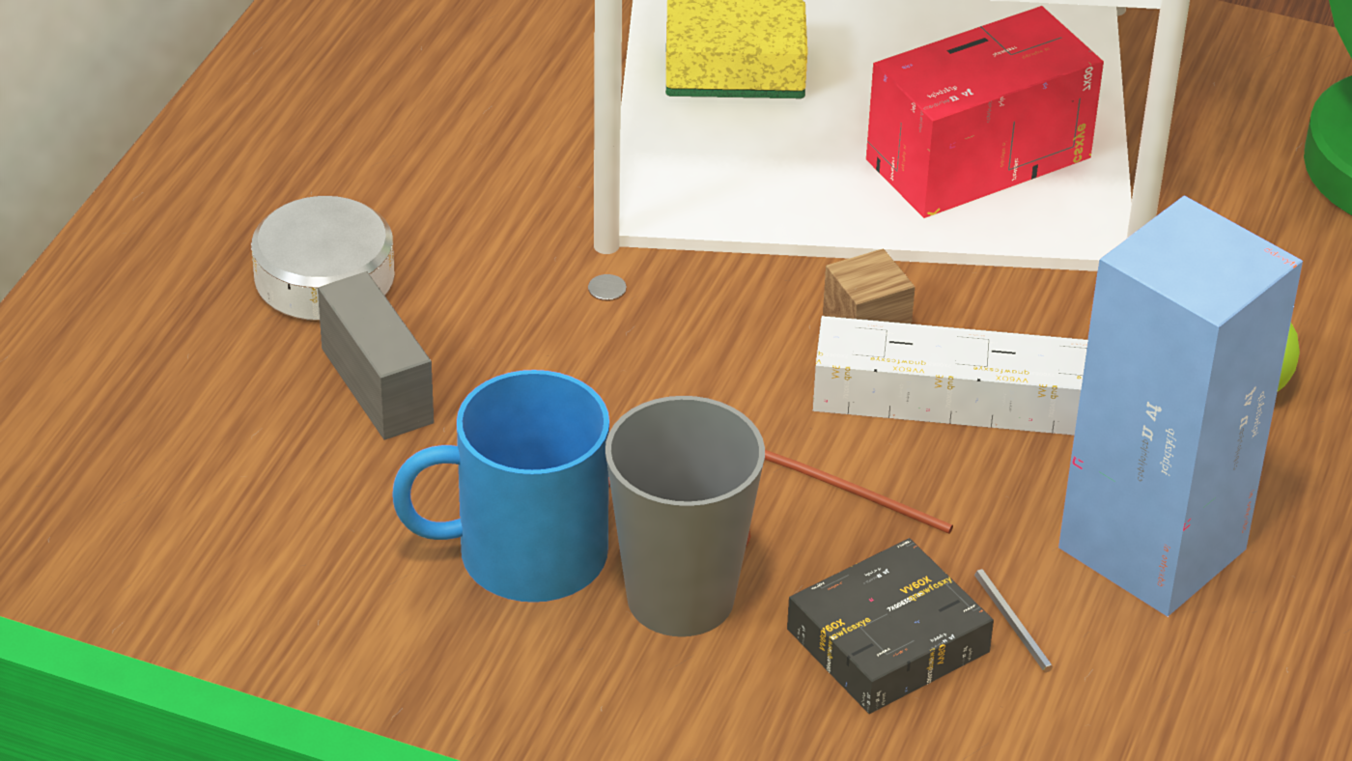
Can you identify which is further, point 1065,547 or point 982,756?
point 1065,547

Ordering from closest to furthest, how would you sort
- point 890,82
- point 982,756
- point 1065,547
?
point 982,756
point 1065,547
point 890,82

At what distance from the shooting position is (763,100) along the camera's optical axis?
2102 mm

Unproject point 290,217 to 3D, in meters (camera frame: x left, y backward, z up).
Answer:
(0.235, -1.963, 0.099)

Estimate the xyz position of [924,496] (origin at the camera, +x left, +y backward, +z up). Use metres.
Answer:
(-0.142, -1.845, -0.066)

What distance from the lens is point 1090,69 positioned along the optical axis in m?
2.01

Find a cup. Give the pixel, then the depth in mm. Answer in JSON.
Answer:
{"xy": [683, 538], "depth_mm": 1695}

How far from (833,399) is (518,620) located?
0.810 ft

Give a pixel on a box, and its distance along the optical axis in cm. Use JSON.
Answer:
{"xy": [889, 625], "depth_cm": 173.2}

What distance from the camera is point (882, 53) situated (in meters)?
2.14

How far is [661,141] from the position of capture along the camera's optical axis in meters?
2.07

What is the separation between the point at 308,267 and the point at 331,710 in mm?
325

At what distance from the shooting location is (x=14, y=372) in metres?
1.91

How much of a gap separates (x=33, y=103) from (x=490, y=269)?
331 mm

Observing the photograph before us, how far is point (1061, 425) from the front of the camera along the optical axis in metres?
1.88

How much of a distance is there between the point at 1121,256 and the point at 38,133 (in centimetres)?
77.4

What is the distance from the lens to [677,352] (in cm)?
193.2

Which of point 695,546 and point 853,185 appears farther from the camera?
point 853,185

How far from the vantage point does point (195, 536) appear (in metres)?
1.81
